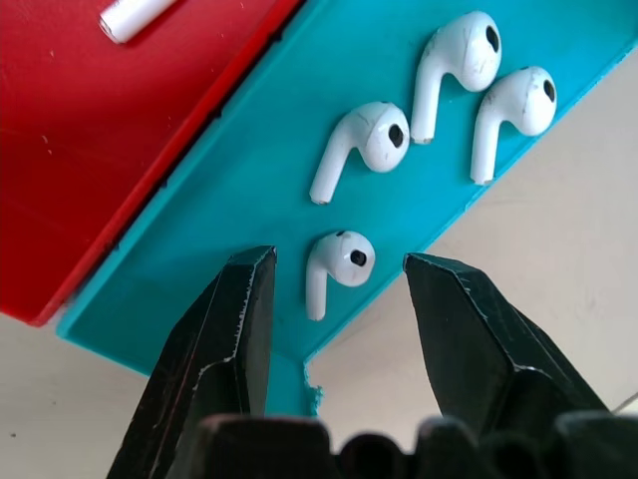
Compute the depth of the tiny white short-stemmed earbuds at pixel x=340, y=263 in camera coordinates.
0.105 metres

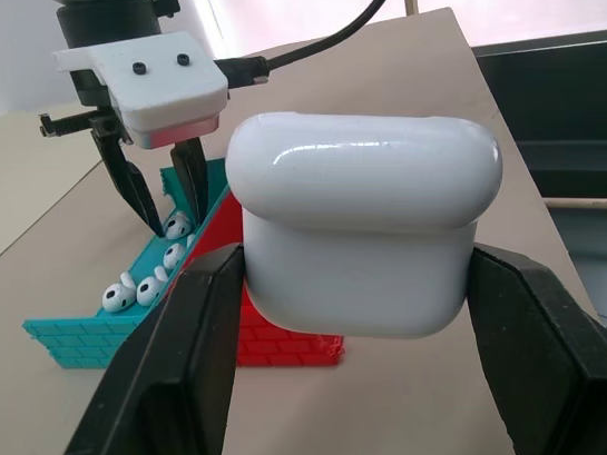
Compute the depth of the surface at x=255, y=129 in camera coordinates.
0.082 metres

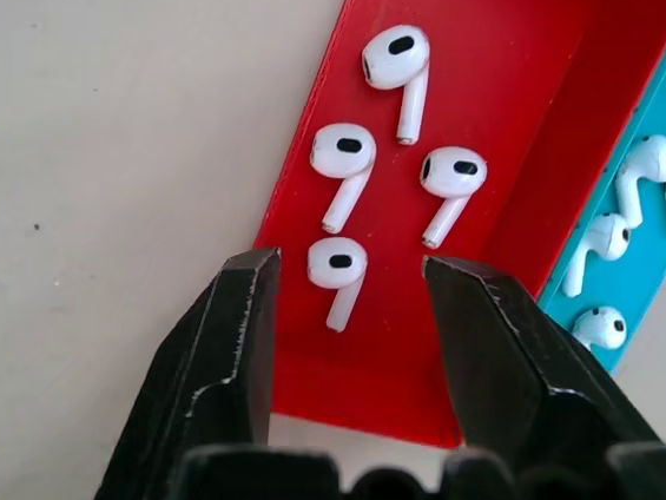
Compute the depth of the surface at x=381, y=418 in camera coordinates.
0.137 metres

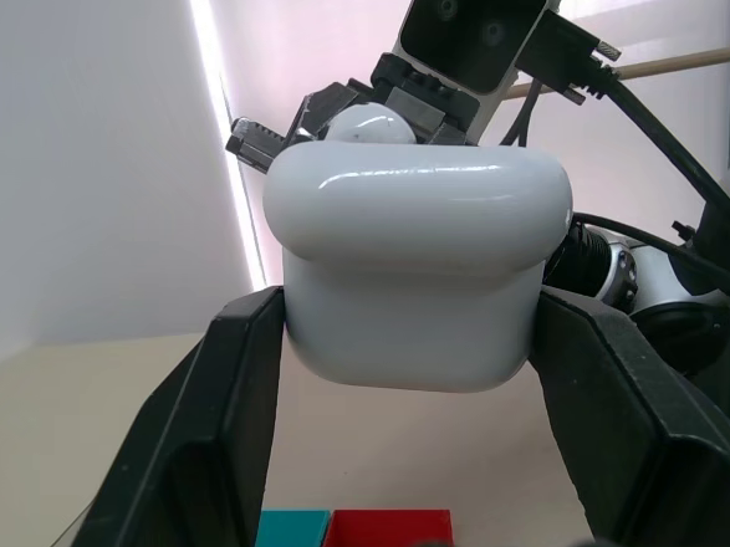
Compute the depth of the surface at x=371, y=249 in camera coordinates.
0.081 metres

